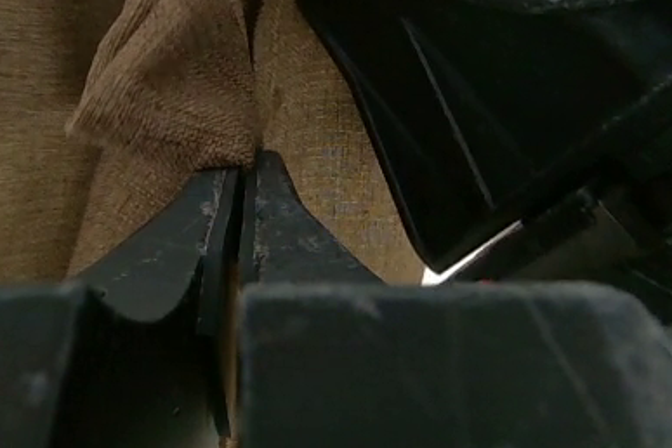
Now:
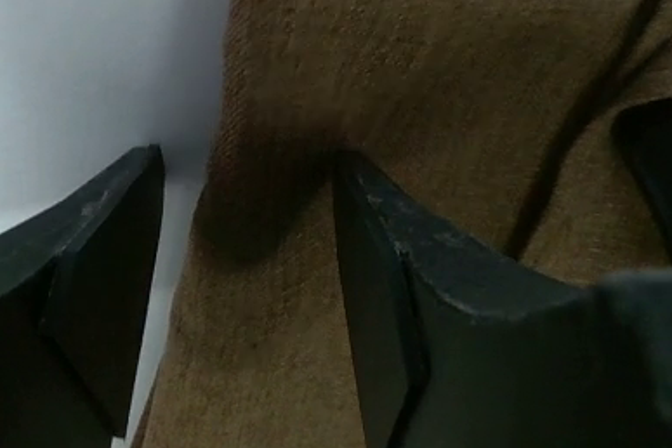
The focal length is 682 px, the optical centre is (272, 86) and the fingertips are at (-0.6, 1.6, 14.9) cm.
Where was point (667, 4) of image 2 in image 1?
out of view
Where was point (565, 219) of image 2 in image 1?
[274, 92]
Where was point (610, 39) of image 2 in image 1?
out of view
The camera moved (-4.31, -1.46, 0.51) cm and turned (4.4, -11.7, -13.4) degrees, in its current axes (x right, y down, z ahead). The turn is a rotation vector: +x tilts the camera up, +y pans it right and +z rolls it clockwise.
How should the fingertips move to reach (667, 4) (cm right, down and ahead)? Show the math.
In image 1: out of view, so can't triangulate
Estimated depth ≈ 15.6 cm
Right of the camera ≈ 9.2 cm
Down from the camera ≈ -1.9 cm
Offset = (right, down, depth) - fingertips = (9.2, -1.9, 15.6) - (-0.6, 1.6, 14.9) = (9.8, -3.5, 0.7) cm
Between the fingers? no
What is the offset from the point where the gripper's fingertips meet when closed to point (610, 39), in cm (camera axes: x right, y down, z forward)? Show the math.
In image 1: out of view, so can't triangulate
Estimated depth ≈ 15.7 cm
Right of the camera = (x - centre x) * depth / focal length = (610 - 272) * 15.7 / 682 = 7.8 cm
Down from the camera = (y - centre y) * depth / focal length = (39 - 86) * 15.7 / 682 = -1.1 cm
Offset = (right, down, depth) - fingertips = (7.8, -1.1, 15.7) - (-0.6, 1.6, 14.9) = (8.4, -2.7, 0.8) cm
Between the fingers? no
